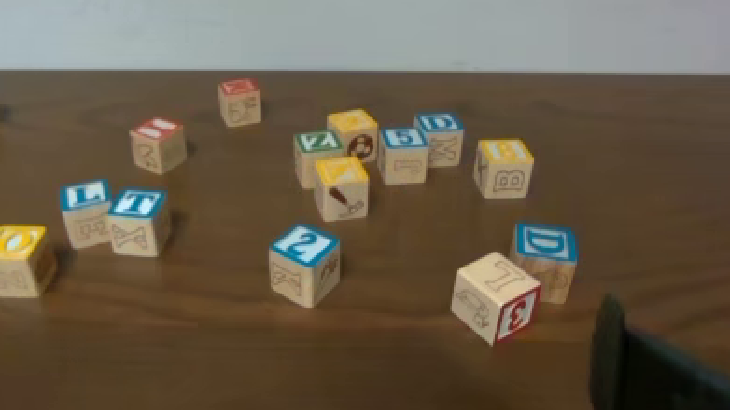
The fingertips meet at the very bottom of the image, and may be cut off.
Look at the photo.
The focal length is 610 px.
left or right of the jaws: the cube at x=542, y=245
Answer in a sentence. Relative to the gripper, the cube at x=542, y=245 is on the right.
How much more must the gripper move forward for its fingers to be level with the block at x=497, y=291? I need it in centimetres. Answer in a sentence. Along the gripper's pointing direction, the block at x=497, y=291 lies ahead of the fingertips by 17.3 cm.
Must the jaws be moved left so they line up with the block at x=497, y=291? Nope
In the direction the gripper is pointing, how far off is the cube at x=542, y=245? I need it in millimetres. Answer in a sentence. Looking down the gripper's axis, the fingertips are behind the cube at x=542, y=245 by 207 mm.
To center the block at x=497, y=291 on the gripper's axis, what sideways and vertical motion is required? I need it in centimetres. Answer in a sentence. The in-plane displacement from the gripper axis to the block at x=497, y=291 amounts to 10.4 cm to the right and 10.7 cm down.
